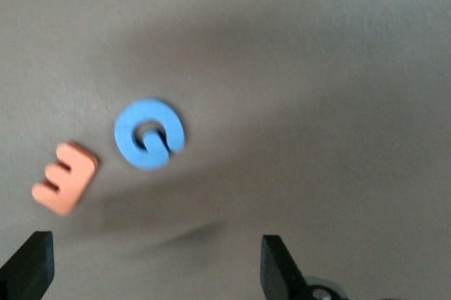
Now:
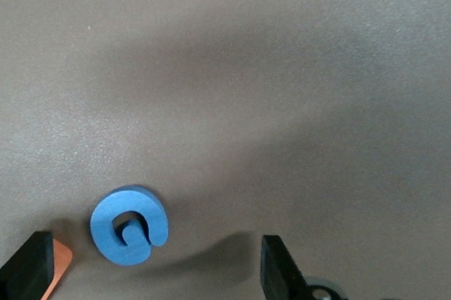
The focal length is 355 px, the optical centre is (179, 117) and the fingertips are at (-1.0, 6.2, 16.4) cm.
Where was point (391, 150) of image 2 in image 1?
[391, 121]
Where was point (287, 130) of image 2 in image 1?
[289, 108]
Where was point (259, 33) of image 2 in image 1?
[267, 15]
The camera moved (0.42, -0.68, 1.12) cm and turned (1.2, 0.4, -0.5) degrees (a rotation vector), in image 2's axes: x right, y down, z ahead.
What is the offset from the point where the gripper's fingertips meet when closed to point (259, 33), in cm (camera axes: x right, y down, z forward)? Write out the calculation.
In image 1: (267, 15)
Lens distortion: small
Without the rotation = (267, 15) rotated by (-1.2, -0.4, 0.5) degrees = (265, 24)
Parallax in y = 24 - 33 = -9 px, too small to triangulate
Depth by eye ≈ 15.0 cm
Right of the camera = (x - centre x) · depth / focal length = (259 - 179) · 15.0 / 355 = 3.4 cm
Down from the camera = (y - centre y) · depth / focal length = (33 - 117) · 15.0 / 355 = -3.5 cm
From the fingertips = (right, down, depth) - fingertips = (3.4, -3.5, 15.0) - (-1.0, 6.2, 16.4) = (4.4, -9.7, -1.4) cm
Between the fingers? no
